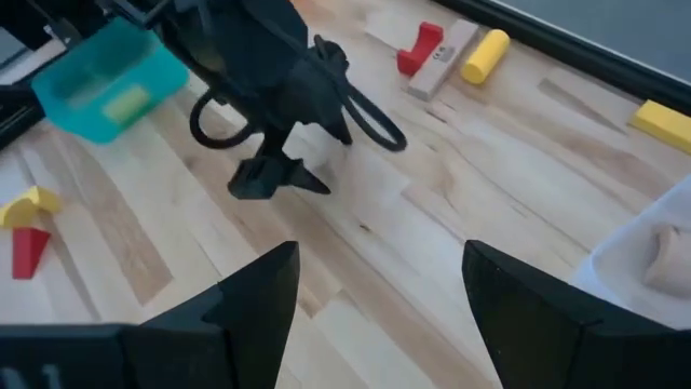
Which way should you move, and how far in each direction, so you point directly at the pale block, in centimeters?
right: 25.3 cm / down: 9.8 cm
